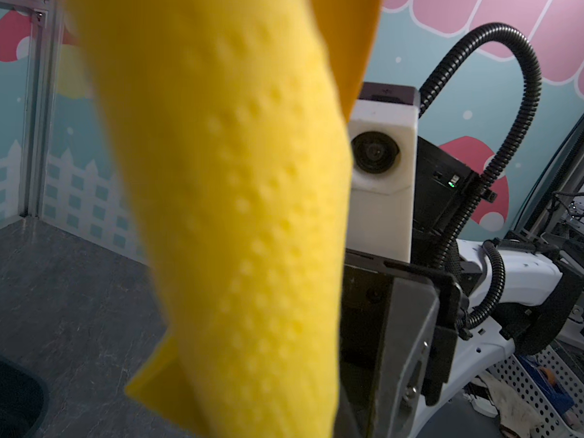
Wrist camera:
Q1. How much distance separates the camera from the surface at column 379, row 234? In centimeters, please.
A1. 16.7cm

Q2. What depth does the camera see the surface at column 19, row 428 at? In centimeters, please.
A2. 42.8cm

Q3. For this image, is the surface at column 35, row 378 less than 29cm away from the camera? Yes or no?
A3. no

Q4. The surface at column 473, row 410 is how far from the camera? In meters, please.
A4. 0.720m

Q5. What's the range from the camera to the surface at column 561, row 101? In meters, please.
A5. 0.564m

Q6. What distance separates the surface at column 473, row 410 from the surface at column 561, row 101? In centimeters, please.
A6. 59.8cm

